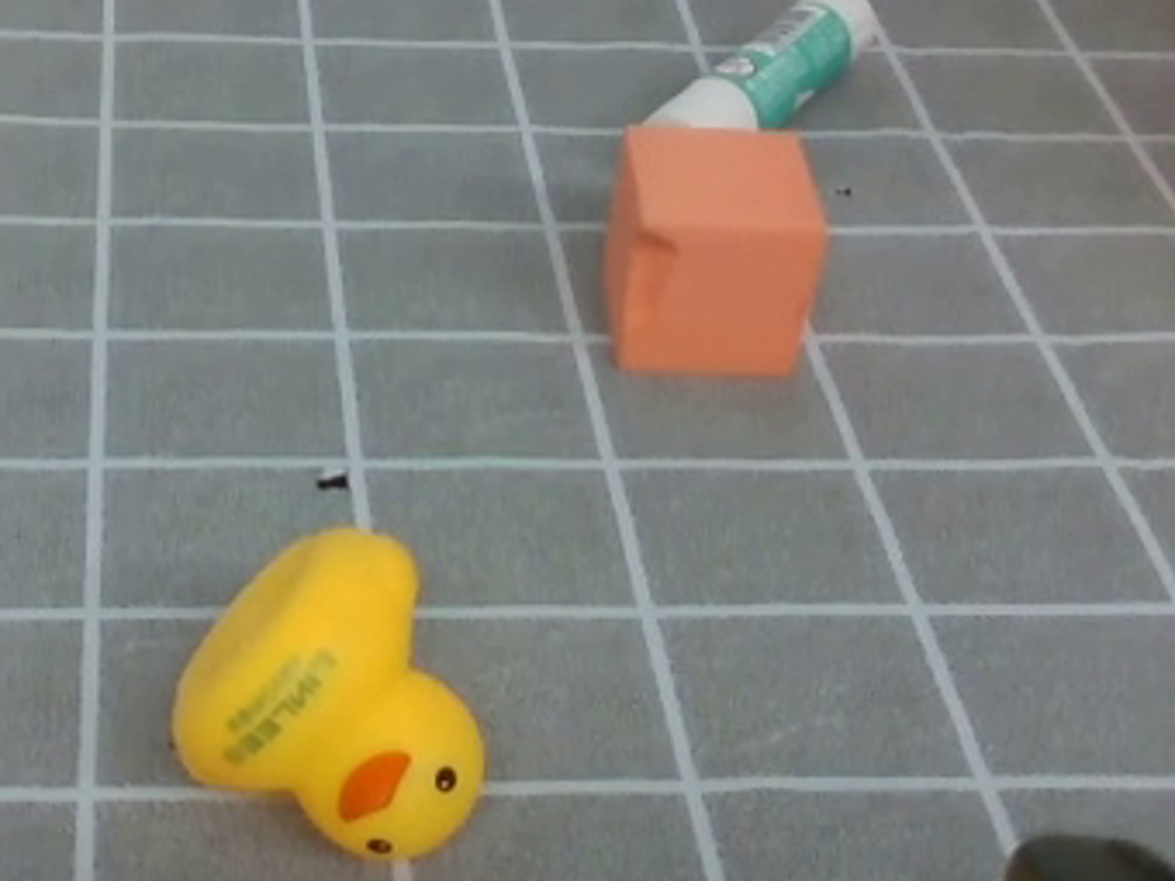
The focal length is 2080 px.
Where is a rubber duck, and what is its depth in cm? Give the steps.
Position in the image: (302, 692)
Opposite edges: (215, 624), (483, 746)
Span in pixels = √((483 - 215)² + (746 - 624)²) = 294 px
True span ≈ 4.4 cm
Depth = focal length · true span / span in pixels = 2080 · 4.4 / 294 = 31.1 cm
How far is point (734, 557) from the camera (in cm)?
36.4
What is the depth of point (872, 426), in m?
0.40
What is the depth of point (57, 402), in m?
0.38
